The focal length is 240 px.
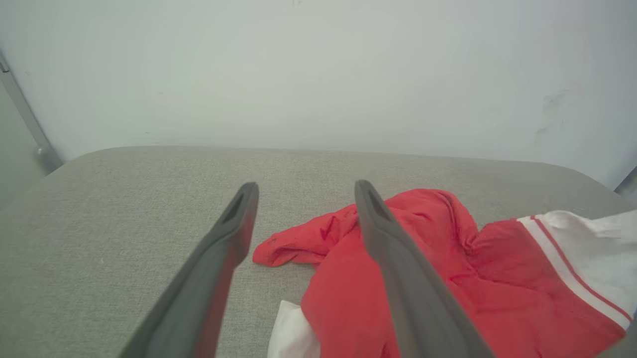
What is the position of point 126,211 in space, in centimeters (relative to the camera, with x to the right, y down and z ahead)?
(-23.9, 5.1, 30.1)

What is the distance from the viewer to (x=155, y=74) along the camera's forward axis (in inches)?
21.30

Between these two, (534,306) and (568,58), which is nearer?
(534,306)

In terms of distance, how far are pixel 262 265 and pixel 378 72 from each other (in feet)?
1.653

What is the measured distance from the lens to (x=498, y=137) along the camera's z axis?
0.696 meters

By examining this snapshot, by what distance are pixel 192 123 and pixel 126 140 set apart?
19.4 cm

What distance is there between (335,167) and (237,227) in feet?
1.169

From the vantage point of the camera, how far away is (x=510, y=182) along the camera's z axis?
0.443 meters

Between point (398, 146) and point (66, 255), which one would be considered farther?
point (398, 146)

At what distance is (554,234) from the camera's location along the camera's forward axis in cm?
21.4

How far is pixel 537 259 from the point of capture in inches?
8.53

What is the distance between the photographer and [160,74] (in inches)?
21.33

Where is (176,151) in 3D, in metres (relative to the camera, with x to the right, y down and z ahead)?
(-0.256, -0.037, 0.443)

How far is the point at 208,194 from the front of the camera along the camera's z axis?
0.337 meters

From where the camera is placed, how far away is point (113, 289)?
22.1 centimetres

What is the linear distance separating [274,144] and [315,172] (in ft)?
0.930

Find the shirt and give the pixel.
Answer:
(448, 278)

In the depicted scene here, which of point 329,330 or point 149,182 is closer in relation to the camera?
point 329,330
